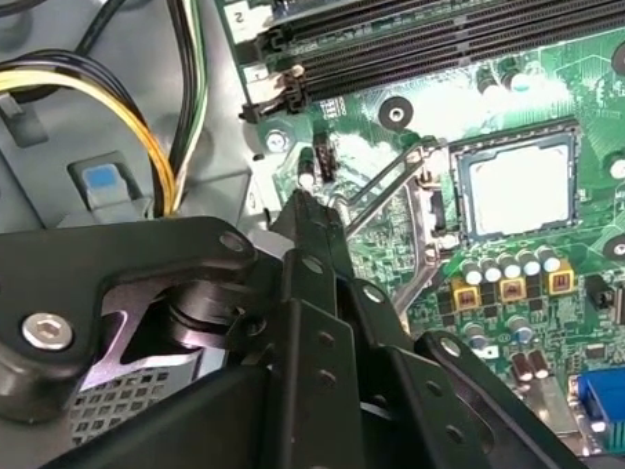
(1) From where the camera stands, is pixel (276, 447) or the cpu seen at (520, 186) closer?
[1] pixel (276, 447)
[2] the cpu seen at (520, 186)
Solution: [1]
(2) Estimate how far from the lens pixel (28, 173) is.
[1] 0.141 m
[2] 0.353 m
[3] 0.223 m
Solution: [3]
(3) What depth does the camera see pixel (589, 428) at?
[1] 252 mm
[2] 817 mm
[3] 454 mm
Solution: [1]
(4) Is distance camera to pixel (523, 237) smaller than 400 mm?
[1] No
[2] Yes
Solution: [2]
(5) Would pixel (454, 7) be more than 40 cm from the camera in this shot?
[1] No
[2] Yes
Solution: [1]
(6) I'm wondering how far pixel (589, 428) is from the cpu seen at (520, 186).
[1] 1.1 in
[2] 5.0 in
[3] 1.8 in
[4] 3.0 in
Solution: [2]
